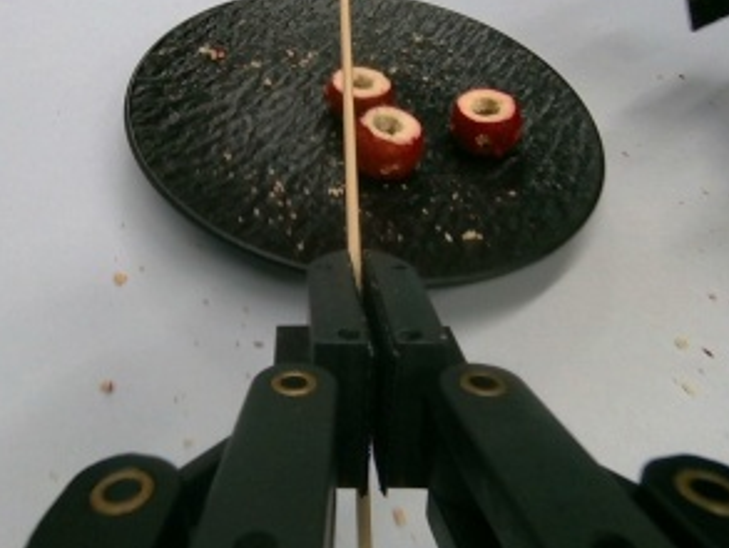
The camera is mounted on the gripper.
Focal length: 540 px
Input: Estimate the distance from the camera to the surface at (690, 75). (in inches)
Output: 13.7 in
Input: Give me the direct distance from the surface at (65, 252) to the surface at (364, 66). (in inches)
Output: 6.9 in
Input: Tell me which of the surface at (364, 66) and the surface at (613, 369) sits nearer to the lens.
Output: the surface at (613, 369)
Input: Judging by depth only, is the surface at (439, 203) nearer to the viewer than the surface at (65, 252)? Write 1 for yes and 0 for no.
Output: 0
Input: Now find how far the plate at pixel (235, 128) is from the surface at (364, 230). (in inches)
Output: 3.1 in
Input: The plate at pixel (235, 128) — depth? (in inches)
Output: 9.1 in
